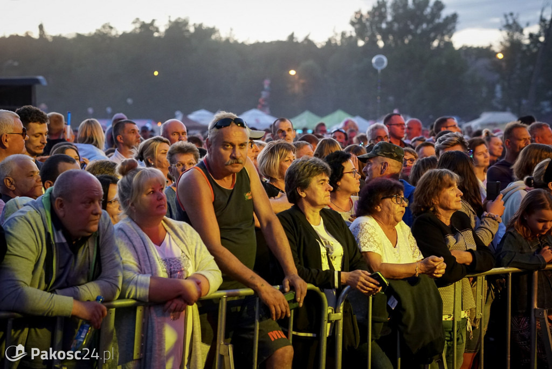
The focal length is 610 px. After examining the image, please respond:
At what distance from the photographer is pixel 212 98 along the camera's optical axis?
72500mm

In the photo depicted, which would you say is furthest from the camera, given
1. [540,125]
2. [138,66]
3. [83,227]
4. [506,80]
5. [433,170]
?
[138,66]

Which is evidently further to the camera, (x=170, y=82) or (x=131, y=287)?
(x=170, y=82)

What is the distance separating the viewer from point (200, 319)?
153 inches

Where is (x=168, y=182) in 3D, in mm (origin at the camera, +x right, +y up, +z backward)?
(-1168, 21, -6672)

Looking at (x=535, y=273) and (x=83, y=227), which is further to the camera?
(x=535, y=273)

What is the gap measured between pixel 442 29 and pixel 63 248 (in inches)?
2923

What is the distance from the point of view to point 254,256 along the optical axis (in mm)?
4121

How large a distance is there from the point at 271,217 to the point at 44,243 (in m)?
1.53

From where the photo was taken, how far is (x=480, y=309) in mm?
4930

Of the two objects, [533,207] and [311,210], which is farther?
[533,207]

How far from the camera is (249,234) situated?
161 inches

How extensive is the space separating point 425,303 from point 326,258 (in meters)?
0.78

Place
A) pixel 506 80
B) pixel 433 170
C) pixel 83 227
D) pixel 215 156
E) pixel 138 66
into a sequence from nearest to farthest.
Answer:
pixel 83 227
pixel 215 156
pixel 433 170
pixel 506 80
pixel 138 66

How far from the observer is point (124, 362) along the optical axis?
3303mm

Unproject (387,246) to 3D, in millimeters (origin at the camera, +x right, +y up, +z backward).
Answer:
(821, -453, -4488)

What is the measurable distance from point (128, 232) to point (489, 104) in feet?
216

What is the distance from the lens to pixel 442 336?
4375 mm

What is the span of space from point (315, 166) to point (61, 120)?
5.79 metres

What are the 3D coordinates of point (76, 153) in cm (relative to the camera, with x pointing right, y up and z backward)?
(-220, 34, -675)

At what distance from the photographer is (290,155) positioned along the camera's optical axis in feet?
18.0

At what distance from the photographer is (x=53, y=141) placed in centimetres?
883

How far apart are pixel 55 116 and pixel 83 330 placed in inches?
257
